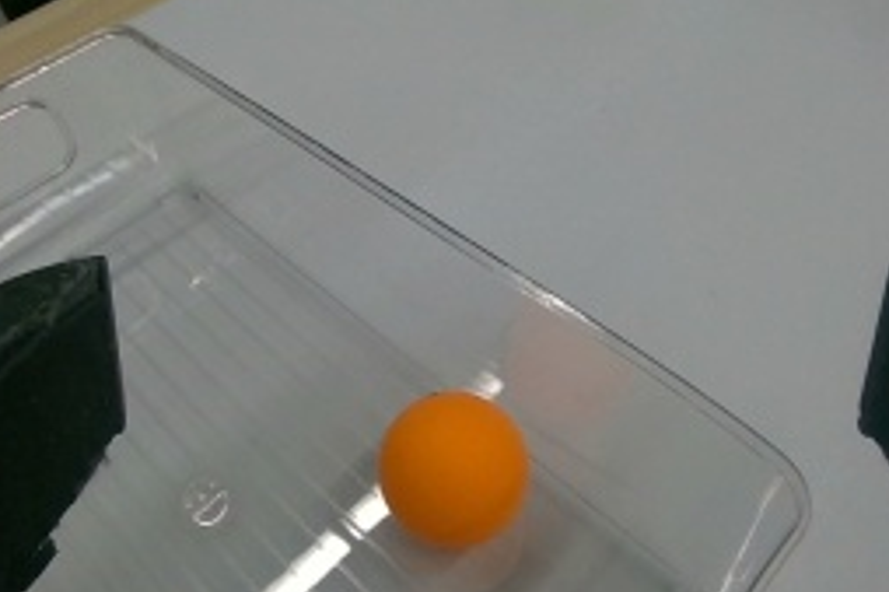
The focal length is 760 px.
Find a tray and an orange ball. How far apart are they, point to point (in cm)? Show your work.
Tray: pixel (313, 310), depth ~ 28.0 cm
Orange ball: pixel (453, 457), depth ~ 19.1 cm
Difference in the image plane ~ 5.6 cm
Depth difference = 28.0 - 19.1 = 8.9 cm
Total distance = sqrt(difference in the image plane**2 + depth difference**2) = sqrt(5.6**2 + 8.9**2) = 10.5 cm
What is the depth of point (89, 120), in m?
0.30
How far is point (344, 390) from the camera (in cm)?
25.5
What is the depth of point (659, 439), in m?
0.24
